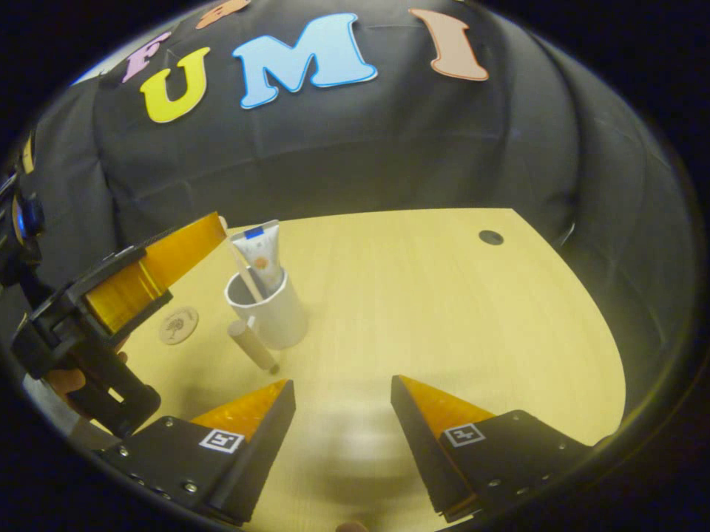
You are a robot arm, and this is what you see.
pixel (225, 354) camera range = 28cm.
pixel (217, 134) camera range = 47cm.
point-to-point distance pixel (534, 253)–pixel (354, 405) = 44cm.
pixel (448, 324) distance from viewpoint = 29cm.
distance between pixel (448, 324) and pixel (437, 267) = 13cm.
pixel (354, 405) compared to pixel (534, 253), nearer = Pixel (354, 405).
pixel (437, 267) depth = 38cm.
